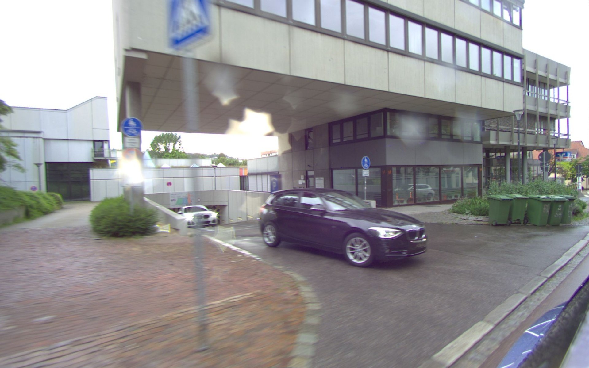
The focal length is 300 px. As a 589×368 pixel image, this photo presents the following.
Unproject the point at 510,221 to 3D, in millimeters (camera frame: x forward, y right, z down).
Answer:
(11186, 8093, 1457)

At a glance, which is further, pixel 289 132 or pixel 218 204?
pixel 218 204

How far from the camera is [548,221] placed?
11223 millimetres

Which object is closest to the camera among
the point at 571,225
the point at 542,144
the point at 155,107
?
the point at 571,225

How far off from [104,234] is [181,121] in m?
11.2

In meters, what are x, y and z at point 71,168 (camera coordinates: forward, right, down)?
(36.60, -26.37, -1.36)

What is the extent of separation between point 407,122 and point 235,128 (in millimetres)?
11852

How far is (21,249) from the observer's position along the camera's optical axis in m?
7.00

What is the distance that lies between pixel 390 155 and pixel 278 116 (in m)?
6.93

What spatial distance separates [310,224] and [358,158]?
12.9m

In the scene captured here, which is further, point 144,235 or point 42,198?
point 42,198

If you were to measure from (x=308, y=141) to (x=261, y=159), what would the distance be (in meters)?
8.44

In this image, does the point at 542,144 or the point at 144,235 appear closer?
the point at 144,235

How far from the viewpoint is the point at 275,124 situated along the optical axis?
21135 mm

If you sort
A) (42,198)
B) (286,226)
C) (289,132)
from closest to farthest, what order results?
(286,226) < (42,198) < (289,132)

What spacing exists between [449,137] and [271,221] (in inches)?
652

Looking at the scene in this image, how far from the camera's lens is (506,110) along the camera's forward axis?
18902mm

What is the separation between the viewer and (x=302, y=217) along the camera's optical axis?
6.71m

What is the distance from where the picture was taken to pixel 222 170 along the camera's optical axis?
42.5m

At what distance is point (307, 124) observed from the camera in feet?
72.3

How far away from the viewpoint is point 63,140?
36.0 m

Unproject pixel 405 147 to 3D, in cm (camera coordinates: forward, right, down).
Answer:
(1750, 662, -184)

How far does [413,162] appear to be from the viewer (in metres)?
17.8
